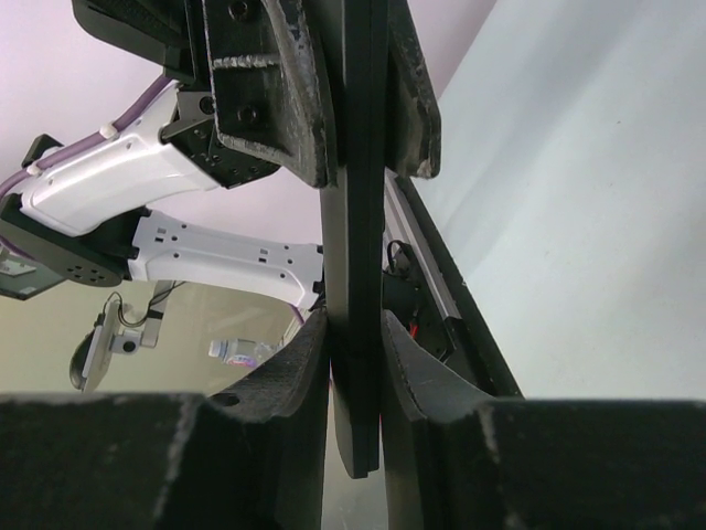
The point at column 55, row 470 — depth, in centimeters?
In this image, the depth of the point at column 55, row 470 is roughly 3.1 cm.
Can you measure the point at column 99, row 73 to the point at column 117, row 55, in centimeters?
Between the point at column 99, row 73 and the point at column 117, row 55, the distance is 3.9 cm.
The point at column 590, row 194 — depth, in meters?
The range from the camera to the point at column 590, row 194 is 0.369 m.
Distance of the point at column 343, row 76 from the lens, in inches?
The distance from the camera to the point at column 343, row 76 is 3.2 in.
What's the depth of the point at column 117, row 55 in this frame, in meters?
The camera sees the point at column 117, row 55 at a depth of 0.598 m.
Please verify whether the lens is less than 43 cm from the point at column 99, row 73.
No
